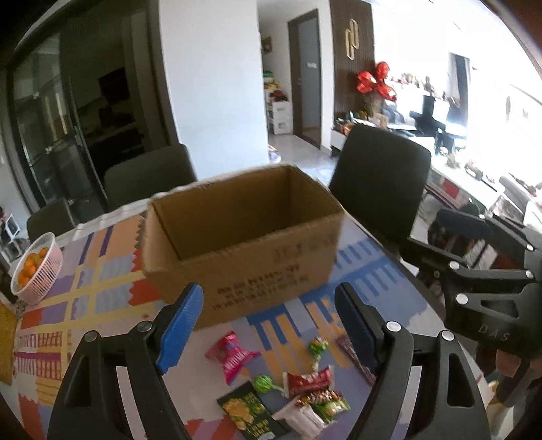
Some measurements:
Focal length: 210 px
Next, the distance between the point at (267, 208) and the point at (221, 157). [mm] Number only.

1143

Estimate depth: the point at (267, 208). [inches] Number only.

14.2

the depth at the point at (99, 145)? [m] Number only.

2.248

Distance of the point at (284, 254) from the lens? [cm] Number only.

22.3

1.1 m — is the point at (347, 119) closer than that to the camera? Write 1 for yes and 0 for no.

0

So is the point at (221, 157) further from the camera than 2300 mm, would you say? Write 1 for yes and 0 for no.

0

